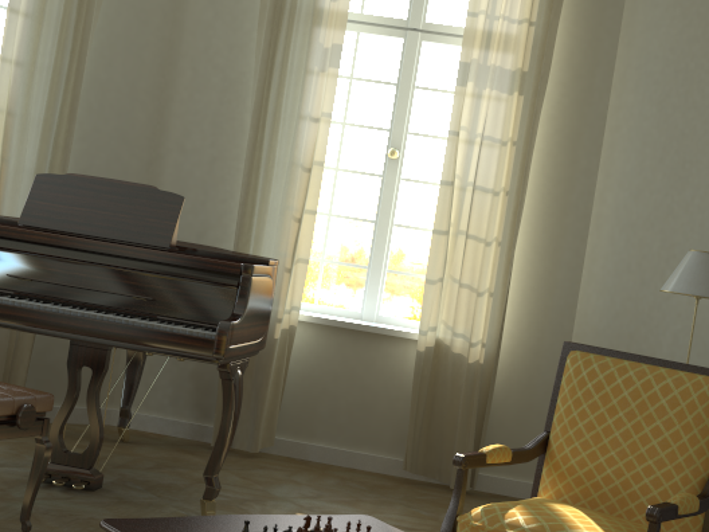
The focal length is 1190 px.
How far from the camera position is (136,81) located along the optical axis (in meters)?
7.25

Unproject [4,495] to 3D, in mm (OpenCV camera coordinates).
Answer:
(-1518, 995, 5283)

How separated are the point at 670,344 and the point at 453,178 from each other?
1565 mm

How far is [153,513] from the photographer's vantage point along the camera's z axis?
533cm

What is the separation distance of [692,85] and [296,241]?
2.40m

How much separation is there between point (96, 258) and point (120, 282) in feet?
0.49

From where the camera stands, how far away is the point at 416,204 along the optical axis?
7.41 m

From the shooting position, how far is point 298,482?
6462 mm

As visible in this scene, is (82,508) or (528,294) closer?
(82,508)

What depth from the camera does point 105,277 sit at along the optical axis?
5357 millimetres

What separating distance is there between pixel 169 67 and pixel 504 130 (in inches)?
82.9

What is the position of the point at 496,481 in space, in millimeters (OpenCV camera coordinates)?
(834, 1267, 6978)

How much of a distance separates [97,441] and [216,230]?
201 centimetres

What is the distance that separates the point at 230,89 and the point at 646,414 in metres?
4.09

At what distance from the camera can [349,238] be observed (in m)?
7.48

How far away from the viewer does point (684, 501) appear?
11.4 feet

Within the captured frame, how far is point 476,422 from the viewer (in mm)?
6804

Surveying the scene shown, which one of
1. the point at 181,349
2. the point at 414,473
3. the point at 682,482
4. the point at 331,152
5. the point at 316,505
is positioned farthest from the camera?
the point at 331,152

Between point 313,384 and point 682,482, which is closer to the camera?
point 682,482

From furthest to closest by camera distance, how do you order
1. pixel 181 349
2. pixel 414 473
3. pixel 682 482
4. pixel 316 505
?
pixel 414 473
pixel 316 505
pixel 181 349
pixel 682 482

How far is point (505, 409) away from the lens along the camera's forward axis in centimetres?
699

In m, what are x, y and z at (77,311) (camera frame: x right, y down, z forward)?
(-1.18, 0.19, 5.17)

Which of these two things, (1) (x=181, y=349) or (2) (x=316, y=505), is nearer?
(1) (x=181, y=349)
